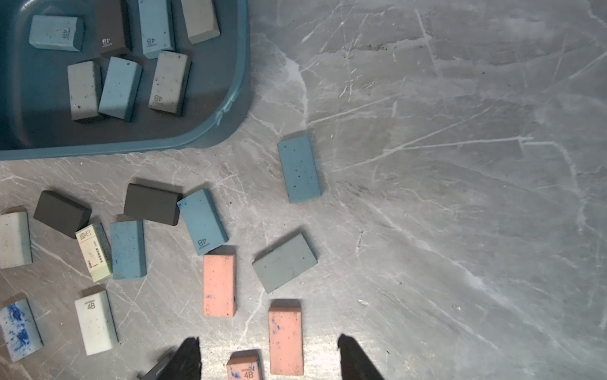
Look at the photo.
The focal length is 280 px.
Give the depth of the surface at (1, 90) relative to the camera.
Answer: Approximately 0.217 m
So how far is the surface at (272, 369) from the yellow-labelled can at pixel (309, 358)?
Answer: Not found
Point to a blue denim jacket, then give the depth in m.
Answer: Not in frame
